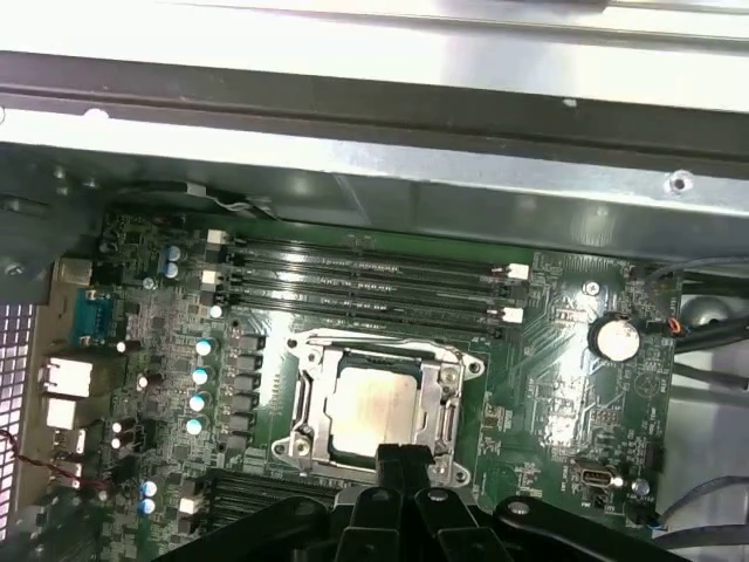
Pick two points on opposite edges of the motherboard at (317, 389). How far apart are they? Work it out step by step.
Actual size: about 28.9 cm
Endpoints: (114, 387), (668, 395)
Size in the image = sqrt((668 - 114)^2 + (395 - 387)^2) = 554 px
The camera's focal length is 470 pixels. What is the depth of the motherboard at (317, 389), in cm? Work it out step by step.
Depth = focal length * actual size / size in the image = 470 * 28.9 / 554 = 24.5 cm
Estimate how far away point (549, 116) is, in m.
0.09
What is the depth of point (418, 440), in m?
0.23
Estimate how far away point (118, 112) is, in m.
0.10
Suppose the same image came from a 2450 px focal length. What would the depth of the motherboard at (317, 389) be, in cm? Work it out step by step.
Depth = focal length * actual size / size in the image = 2450 * 28.9 / 554 = 127.8 cm
